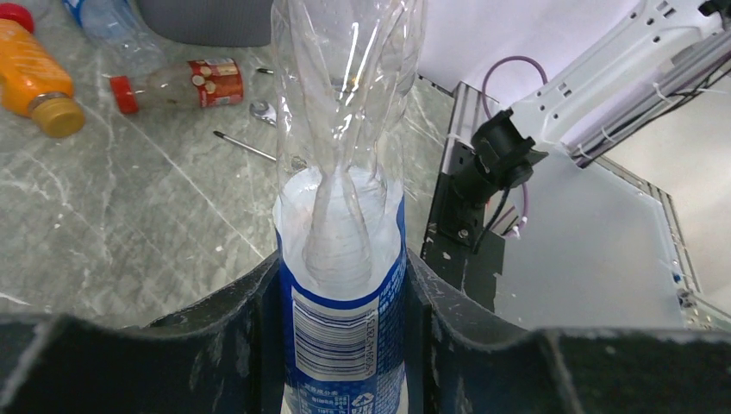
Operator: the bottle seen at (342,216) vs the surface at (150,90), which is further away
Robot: The surface at (150,90) is the more distant one.
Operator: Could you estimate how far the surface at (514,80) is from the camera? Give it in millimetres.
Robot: 730 millimetres, roughly.
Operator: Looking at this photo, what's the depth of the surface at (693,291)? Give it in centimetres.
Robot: It's 68 centimetres away.
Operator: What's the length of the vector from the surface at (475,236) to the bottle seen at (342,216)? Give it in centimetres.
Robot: About 47 centimetres.
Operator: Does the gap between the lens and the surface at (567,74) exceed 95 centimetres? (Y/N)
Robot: N
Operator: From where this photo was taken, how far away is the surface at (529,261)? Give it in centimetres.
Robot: Its depth is about 56 centimetres.
